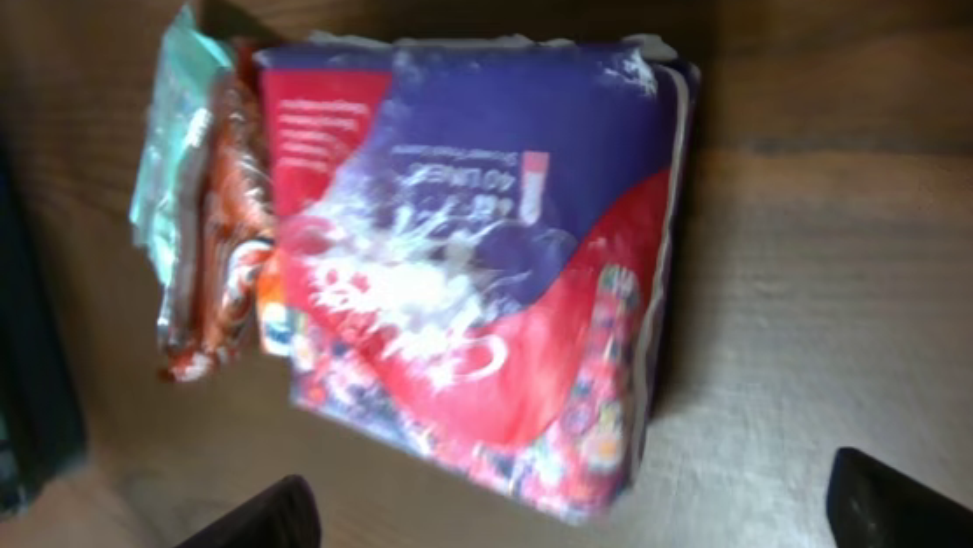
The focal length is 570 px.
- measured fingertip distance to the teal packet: 251 millimeters
